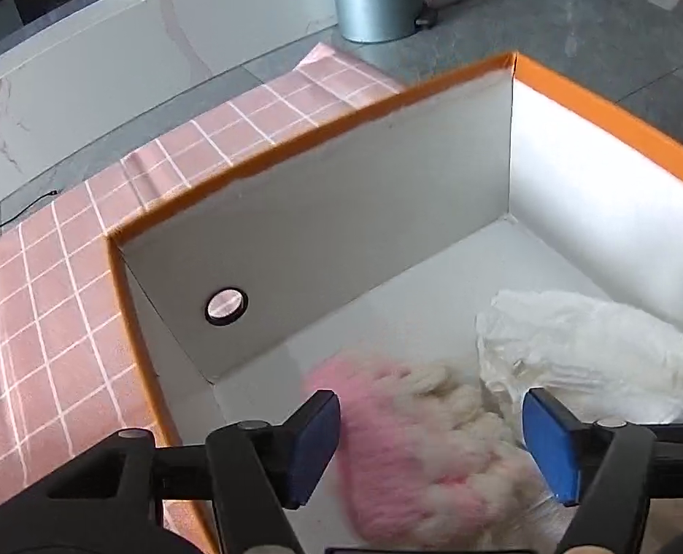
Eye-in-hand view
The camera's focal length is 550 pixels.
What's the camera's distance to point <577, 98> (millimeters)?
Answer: Around 224 millimeters.
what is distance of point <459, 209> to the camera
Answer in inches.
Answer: Somewhere near 11.5 inches.
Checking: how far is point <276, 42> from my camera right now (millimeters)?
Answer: Somewhere near 1466 millimeters.
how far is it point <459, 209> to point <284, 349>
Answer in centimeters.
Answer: My estimate is 12.0 centimeters.
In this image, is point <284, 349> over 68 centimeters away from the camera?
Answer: no
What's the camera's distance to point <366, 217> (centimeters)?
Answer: I'd say 26.7 centimeters.
